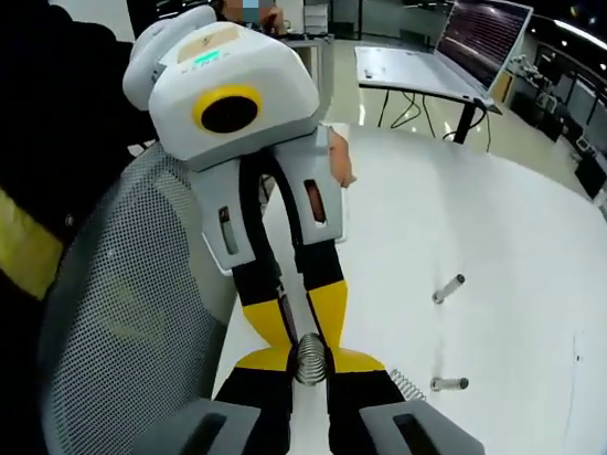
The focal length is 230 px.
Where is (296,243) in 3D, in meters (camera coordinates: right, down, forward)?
(-0.004, 0.009, 0.129)

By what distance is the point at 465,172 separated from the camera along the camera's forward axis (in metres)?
0.38

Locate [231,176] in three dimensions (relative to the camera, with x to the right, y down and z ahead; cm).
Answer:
(-4.0, -2.9, 12.4)

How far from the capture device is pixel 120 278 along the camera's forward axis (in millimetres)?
168

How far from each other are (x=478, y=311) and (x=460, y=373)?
3.33 inches

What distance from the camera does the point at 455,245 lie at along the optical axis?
0.28 m

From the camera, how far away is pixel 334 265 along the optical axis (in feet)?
0.39

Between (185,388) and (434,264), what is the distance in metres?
0.34

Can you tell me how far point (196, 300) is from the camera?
241 mm

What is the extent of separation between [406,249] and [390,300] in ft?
0.26

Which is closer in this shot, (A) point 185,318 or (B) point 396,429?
(B) point 396,429

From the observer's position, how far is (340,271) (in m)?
0.12

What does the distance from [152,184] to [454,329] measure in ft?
1.23

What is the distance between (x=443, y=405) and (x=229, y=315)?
0.938ft

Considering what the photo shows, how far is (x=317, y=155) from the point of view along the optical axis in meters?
0.12

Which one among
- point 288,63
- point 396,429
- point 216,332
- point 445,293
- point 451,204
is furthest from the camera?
point 451,204

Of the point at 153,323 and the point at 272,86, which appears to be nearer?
the point at 272,86

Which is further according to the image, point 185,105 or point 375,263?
point 375,263

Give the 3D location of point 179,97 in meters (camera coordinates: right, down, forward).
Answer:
(-0.044, -0.047, 0.065)

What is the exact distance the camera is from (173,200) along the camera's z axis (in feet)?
0.74

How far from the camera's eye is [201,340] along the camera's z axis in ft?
0.77

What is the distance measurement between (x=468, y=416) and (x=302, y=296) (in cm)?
25.8

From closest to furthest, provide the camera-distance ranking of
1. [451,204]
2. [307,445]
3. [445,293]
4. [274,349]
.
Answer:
[274,349] → [307,445] → [445,293] → [451,204]
